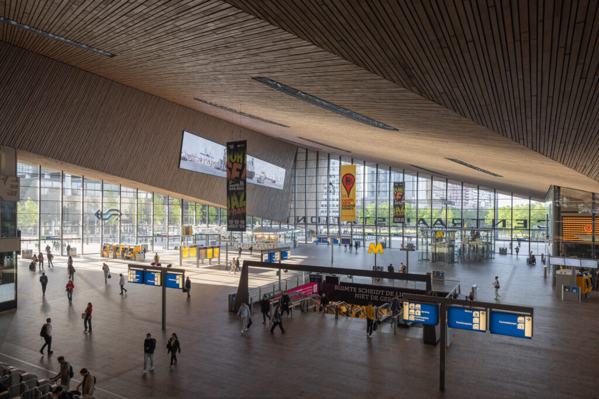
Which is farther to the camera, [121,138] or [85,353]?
[121,138]

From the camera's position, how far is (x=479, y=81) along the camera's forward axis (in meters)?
6.08

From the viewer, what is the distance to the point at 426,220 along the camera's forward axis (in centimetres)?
4081

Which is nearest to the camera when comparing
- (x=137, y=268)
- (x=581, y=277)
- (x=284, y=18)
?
(x=284, y=18)

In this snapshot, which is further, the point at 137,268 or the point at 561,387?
the point at 137,268

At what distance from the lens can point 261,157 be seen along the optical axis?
3569cm

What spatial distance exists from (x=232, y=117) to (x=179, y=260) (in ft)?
41.4

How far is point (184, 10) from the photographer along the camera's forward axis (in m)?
8.03

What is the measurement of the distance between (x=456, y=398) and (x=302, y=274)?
16790 millimetres

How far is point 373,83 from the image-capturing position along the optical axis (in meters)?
8.08

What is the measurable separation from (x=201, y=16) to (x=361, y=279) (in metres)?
18.8

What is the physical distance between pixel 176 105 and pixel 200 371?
60.1ft

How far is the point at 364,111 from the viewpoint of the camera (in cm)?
1173

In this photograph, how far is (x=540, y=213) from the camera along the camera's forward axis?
37.2m

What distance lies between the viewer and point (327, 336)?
42.2ft

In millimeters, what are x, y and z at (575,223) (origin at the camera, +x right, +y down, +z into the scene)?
(15542, 1332, 22344)

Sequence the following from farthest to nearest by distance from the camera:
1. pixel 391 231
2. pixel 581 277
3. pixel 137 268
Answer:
pixel 391 231 → pixel 581 277 → pixel 137 268

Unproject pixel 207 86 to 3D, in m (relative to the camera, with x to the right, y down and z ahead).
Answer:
(-3.56, -4.40, 15.44)

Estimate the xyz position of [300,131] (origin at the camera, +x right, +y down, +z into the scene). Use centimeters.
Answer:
(9, -414, 2414)

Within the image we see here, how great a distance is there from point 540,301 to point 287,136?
20.3m

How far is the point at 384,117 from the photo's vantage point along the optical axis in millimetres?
11672

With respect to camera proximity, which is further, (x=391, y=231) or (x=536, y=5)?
(x=391, y=231)

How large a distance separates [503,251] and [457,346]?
2993 cm
